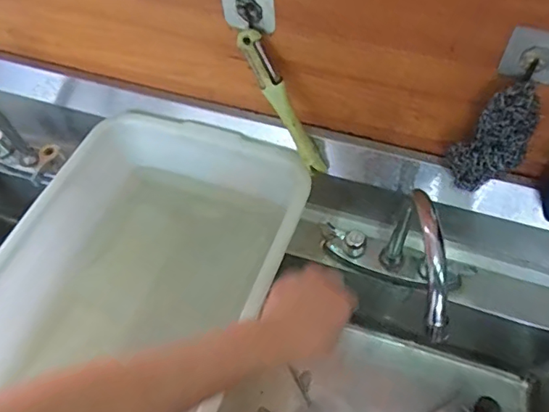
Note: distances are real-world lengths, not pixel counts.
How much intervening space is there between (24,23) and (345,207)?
497 mm

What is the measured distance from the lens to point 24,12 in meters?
0.678

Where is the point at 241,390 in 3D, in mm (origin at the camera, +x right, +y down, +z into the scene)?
(-49, 275, 763)

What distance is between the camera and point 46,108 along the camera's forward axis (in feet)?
2.464

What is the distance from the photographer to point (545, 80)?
483 millimetres

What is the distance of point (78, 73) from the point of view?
739 millimetres

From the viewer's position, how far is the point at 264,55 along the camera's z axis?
0.547 meters

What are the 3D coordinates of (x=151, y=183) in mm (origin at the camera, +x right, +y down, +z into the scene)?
(-163, -30, 685)

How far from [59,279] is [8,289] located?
56mm

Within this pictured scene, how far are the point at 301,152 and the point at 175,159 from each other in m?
0.185

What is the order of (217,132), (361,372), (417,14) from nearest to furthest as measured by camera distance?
(417,14), (217,132), (361,372)

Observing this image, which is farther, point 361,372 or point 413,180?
point 361,372

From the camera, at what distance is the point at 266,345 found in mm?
437

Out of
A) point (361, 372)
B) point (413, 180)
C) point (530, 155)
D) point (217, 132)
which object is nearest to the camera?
point (530, 155)

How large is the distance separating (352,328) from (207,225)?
277mm

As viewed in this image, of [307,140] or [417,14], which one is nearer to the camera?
[417,14]

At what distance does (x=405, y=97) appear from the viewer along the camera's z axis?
59.4 cm

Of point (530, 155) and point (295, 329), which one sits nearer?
point (295, 329)

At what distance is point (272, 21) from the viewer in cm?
53.6

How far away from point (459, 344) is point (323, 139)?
1.203ft

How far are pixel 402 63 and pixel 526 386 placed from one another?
1.684 feet

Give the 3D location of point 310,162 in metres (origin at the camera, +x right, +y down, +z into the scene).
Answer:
(0.044, -0.053, 0.615)

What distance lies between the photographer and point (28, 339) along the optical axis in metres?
0.595
